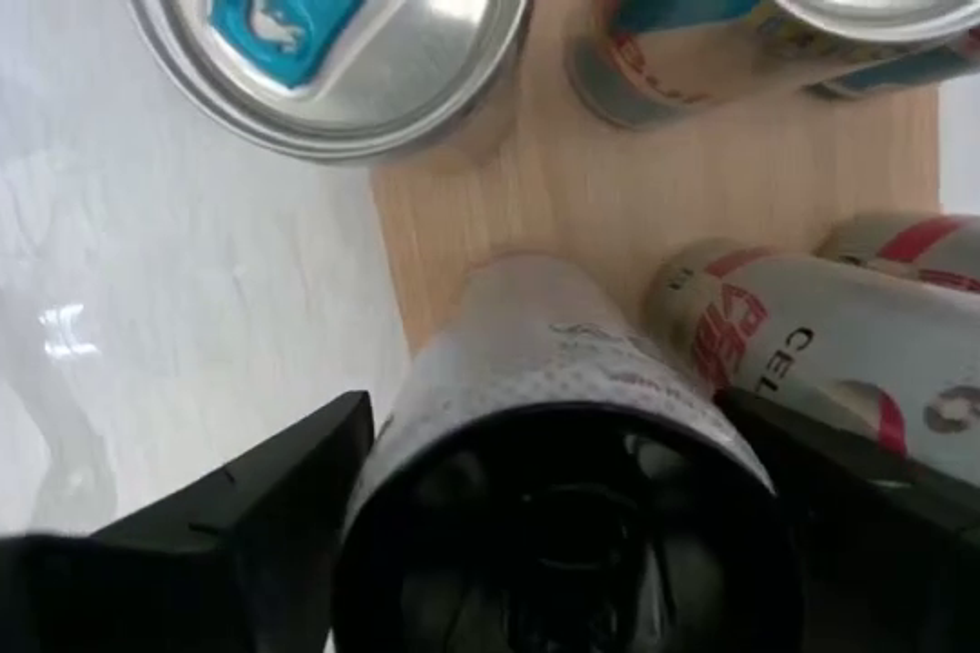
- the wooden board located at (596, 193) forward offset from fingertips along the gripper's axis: 0.110 m
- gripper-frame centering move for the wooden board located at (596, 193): 0.028 m to the right and 0.028 m up
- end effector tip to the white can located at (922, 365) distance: 0.062 m
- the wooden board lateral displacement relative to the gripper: 0.028 m to the right
